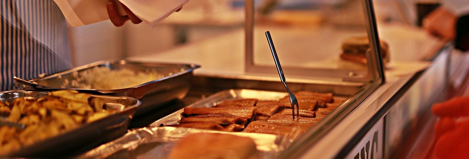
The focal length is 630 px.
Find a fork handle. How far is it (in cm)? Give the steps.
Pixel: (275, 56)
Edge pixels: (267, 31), (283, 81)
Size in the image = sqrt((283 - 267)^2 + (81 - 31)^2) = 52 px
Physical size: about 11.0 cm
Distance = focal length * physical size / size in the image = 630 * 11.0 / 52 = 133.3 cm
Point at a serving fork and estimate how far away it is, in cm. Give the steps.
Pixel: (282, 77)
Edge pixels: (265, 32), (298, 116)
Size in the image = sqrt((298 - 265)^2 + (116 - 32)^2) = 90 px
Physical size: about 18.9 cm
Distance = focal length * physical size / size in the image = 630 * 18.9 / 90 = 132.3 cm
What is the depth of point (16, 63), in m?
1.547
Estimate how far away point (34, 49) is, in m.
1.601
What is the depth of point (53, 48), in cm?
166.0
